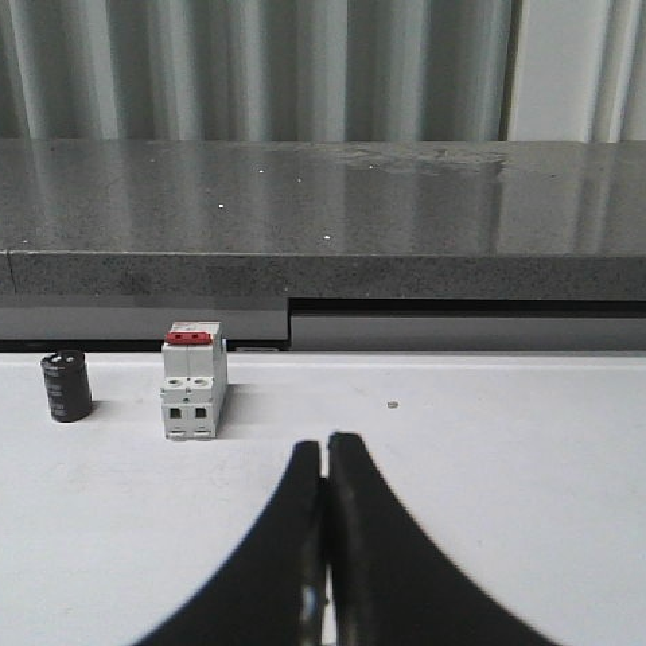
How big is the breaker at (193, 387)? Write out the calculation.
True size: about 8.3 cm
Opposite edges: (193, 322), (193, 438)
Apparent size = 438 - 322 = 116 px
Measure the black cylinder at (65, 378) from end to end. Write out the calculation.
True size: about 5.3 cm
Opposite edges: (61, 350), (73, 420)
Apparent size = sqrt((73 - 61)^2 + (420 - 350)^2) = 71 px
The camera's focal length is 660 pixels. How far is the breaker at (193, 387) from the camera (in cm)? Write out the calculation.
Depth = focal length * true size / apparent size = 660 * 8.3 / 116 = 47.2 cm
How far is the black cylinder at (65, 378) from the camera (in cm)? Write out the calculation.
Depth = focal length * true size / apparent size = 660 * 5.3 / 71 = 49.3 cm
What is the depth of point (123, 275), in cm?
55.4
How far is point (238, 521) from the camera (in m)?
0.398
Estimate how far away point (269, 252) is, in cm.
55.3
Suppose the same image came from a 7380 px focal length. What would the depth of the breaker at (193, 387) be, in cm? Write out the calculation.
Depth = focal length * true size / apparent size = 7380 * 8.3 / 116 = 528.1 cm
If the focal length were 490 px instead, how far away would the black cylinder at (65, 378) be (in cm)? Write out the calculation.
Depth = focal length * true size / apparent size = 490 * 5.3 / 71 = 36.6 cm
